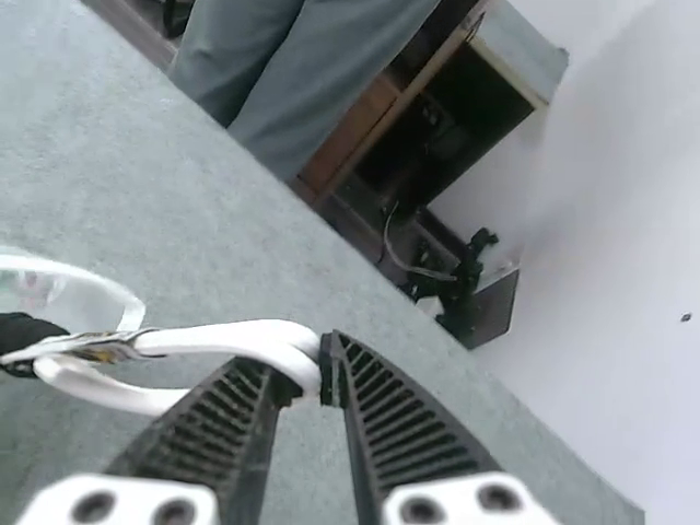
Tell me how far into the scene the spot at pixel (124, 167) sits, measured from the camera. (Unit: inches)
Close to 18.9 inches.
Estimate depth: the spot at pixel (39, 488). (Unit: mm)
The depth is 315 millimetres.
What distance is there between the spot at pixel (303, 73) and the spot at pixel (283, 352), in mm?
Estimated: 863 millimetres.
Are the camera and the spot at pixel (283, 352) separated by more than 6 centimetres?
yes
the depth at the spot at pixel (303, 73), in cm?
The camera is 90.2 centimetres from the spot at pixel (303, 73).
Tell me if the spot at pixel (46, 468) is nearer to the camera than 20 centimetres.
no
